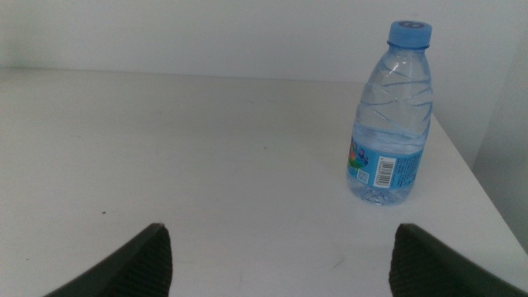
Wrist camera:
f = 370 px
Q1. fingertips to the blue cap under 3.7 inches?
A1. no

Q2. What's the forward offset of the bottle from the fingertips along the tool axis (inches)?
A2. 8.1 inches

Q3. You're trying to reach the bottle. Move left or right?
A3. right

